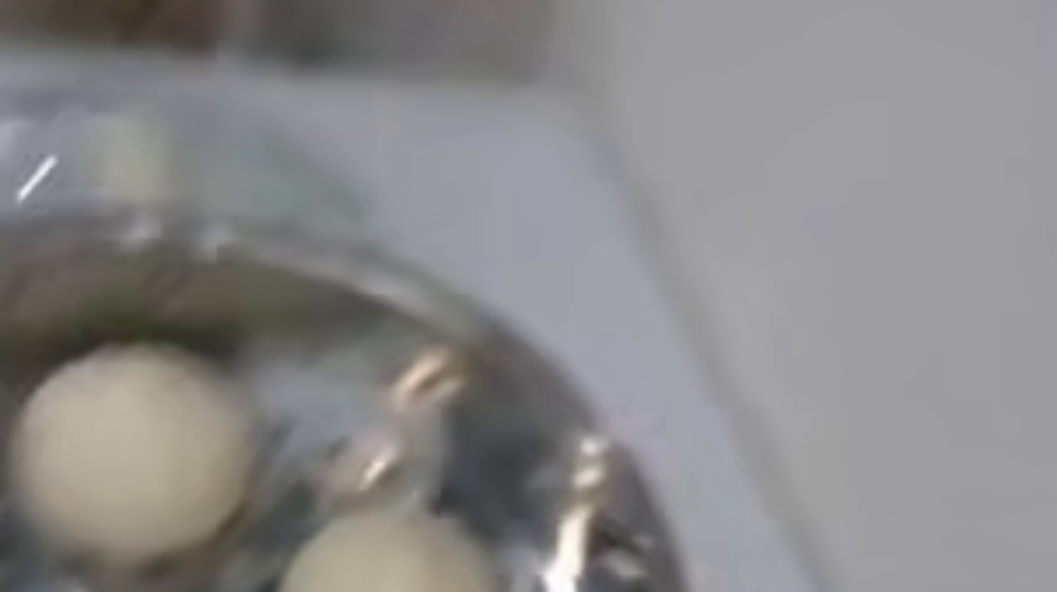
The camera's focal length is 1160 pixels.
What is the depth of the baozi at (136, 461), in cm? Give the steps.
Actual span ≈ 7.2 cm
Edges: (85, 359), (181, 550)
Span in the image = sqrt((181 - 85)^2 + (550 - 359)^2) = 214 px
Depth = focal length * actual span / span in the image = 1160 * 7.2 / 214 = 39.0 cm
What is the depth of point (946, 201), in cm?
59.5
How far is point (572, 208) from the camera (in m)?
0.832
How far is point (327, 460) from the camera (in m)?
0.429
